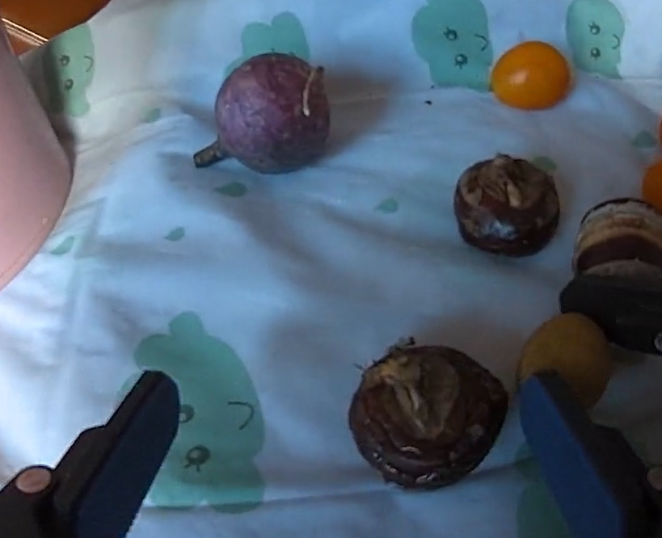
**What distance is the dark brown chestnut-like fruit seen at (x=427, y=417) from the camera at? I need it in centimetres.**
Close to 11.0 centimetres.

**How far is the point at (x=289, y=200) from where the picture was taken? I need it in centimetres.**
Depth: 19.2 centimetres.

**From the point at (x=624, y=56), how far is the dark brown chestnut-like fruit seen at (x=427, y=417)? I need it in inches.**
Just about 10.2 inches.

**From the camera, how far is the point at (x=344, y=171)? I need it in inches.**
I'd estimate 8.0 inches.

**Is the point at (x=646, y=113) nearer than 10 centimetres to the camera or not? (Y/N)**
N

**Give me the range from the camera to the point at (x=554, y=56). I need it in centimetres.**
It's 20.5 centimetres away.

